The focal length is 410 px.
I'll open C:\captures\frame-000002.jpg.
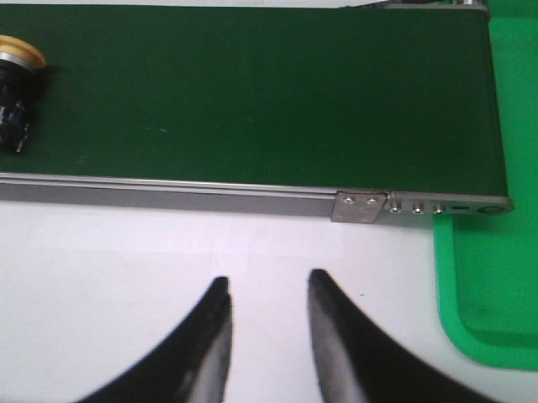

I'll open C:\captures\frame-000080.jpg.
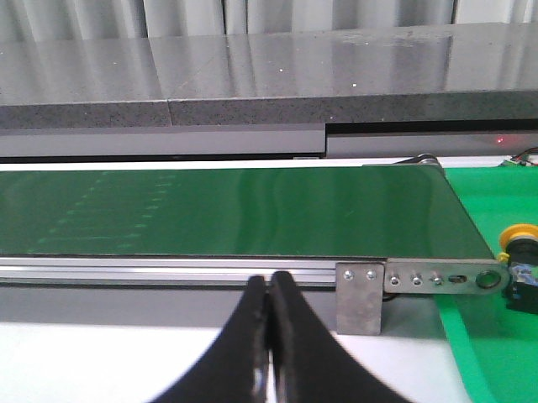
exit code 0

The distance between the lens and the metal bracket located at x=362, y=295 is 30 cm.
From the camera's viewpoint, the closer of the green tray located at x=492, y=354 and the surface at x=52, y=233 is the green tray located at x=492, y=354.
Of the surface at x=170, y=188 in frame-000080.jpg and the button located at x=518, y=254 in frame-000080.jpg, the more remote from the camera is the surface at x=170, y=188 in frame-000080.jpg.
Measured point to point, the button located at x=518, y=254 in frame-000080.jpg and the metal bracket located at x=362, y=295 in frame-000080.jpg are 14 cm apart.
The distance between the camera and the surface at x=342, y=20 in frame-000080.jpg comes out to 97 cm.
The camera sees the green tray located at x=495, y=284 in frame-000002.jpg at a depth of 31 cm.
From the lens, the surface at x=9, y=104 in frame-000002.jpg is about 29 cm away.
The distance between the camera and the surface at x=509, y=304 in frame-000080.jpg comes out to 32 cm.
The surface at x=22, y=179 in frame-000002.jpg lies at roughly 29 cm from the camera.
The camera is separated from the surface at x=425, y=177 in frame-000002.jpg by 27 cm.
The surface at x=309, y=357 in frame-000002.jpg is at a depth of 30 cm.
